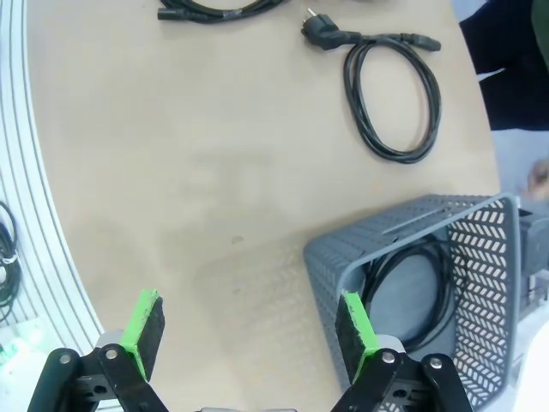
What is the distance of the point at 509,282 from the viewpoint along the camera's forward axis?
284 mm

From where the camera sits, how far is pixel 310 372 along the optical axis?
374mm

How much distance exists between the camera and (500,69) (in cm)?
62.0

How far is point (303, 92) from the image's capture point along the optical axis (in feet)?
1.081

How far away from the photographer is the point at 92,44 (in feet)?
0.907

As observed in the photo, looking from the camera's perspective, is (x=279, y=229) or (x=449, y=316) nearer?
(x=279, y=229)

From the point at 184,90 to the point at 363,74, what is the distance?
0.208 m

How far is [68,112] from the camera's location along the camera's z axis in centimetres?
28.2

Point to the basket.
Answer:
(377,236)

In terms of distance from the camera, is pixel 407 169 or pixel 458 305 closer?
pixel 407 169

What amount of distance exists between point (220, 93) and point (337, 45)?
5.52 inches

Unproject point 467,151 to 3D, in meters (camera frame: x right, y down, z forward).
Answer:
(0.275, -0.088, 0.382)

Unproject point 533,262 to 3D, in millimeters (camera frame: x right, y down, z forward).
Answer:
(1204, 227, 1078)

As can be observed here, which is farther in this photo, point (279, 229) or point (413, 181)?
point (413, 181)

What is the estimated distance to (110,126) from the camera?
0.295 meters

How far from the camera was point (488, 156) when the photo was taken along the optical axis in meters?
0.391

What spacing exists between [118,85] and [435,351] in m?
0.560

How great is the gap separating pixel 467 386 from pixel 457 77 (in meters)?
0.453
